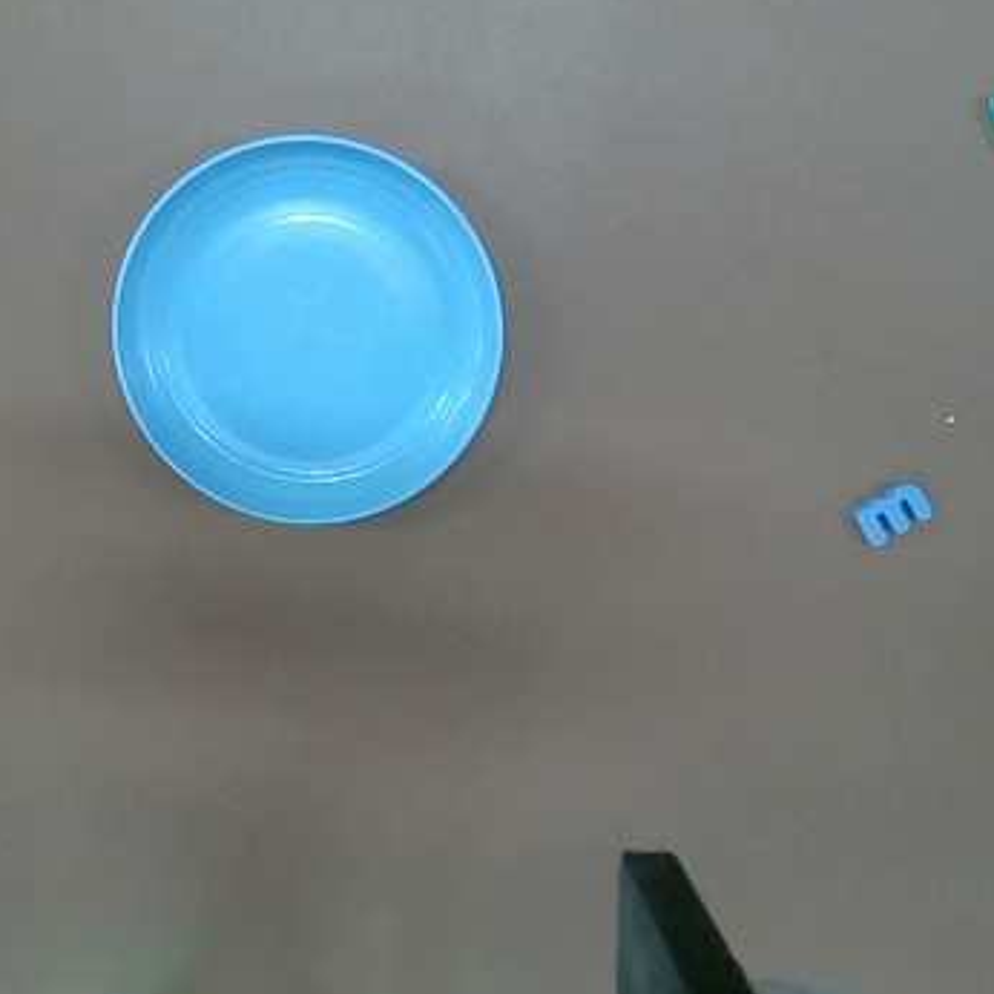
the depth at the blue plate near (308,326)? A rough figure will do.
58 centimetres
